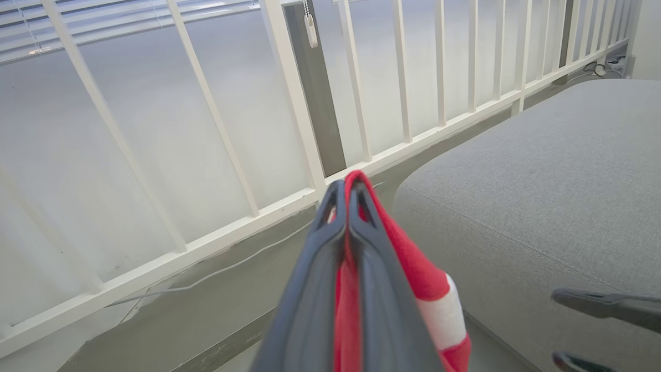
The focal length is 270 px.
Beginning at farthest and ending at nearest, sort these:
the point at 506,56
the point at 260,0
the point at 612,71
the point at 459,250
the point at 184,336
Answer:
1. the point at 612,71
2. the point at 506,56
3. the point at 184,336
4. the point at 260,0
5. the point at 459,250

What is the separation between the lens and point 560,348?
0.398 m

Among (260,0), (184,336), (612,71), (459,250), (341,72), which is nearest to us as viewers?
(459,250)

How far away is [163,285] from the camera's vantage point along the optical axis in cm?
86.7

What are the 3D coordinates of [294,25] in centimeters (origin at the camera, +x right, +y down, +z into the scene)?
(-10.9, -48.5, 79.4)

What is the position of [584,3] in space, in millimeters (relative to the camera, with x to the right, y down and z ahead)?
(1498, -1076, 1435)

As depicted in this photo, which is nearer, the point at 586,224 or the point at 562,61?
the point at 586,224

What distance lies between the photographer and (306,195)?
81.9 centimetres

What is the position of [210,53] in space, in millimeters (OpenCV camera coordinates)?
(-353, -390, 777)

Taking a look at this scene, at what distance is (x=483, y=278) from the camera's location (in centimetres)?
48.5

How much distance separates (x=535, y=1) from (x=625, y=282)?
1.479 meters

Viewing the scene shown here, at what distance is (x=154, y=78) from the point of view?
0.732m

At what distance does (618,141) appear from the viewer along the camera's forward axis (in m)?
0.531

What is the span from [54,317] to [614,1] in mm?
2950

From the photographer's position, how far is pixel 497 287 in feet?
1.521

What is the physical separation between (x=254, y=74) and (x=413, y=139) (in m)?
0.604

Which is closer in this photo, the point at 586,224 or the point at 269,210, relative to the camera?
the point at 586,224

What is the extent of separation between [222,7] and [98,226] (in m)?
0.702

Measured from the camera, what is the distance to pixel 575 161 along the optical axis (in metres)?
0.514

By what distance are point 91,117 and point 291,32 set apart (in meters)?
0.601

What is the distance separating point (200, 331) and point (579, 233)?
0.823 meters

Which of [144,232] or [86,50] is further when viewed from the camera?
[144,232]

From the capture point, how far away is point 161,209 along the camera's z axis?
62.7 cm
